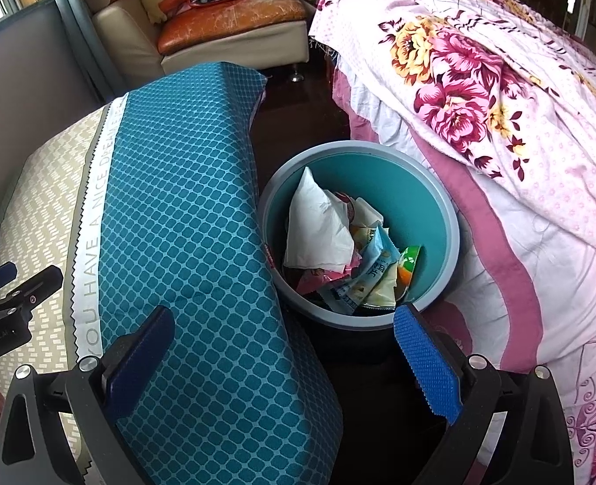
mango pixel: not in view
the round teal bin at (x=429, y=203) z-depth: 32.2 centimetres
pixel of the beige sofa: (x=219, y=23)
